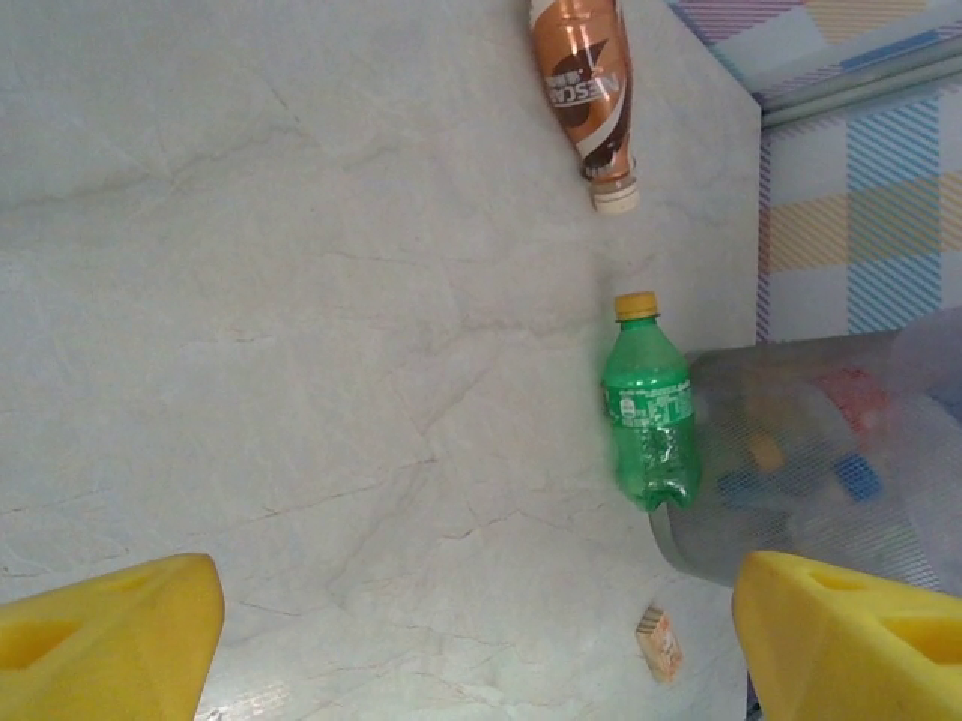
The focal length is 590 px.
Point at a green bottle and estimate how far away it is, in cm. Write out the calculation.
Location: (651, 406)
Edge pixels: (634, 294), (664, 502)
Span in pixels = √((664 − 634)² + (502 − 294)²) = 210 px
True span ≈ 15.6 cm
Distance from the camera = focal length × true span / span in pixels = 590 × 15.6 / 210 = 43.8 cm
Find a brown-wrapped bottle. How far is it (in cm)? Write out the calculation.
Location: (586, 83)
Edge pixels: (554, 109), (631, 99)
Span in pixels = √((631 − 554)² + (109 − 99)²) = 78 px
True span ≈ 5.2 cm
Distance from the camera = focal length × true span / span in pixels = 590 × 5.2 / 78 = 39.3 cm
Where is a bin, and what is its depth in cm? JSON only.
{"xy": [752, 451], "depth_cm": 43.8}
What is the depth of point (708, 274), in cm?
59.5
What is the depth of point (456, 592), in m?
0.346
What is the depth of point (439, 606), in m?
0.337
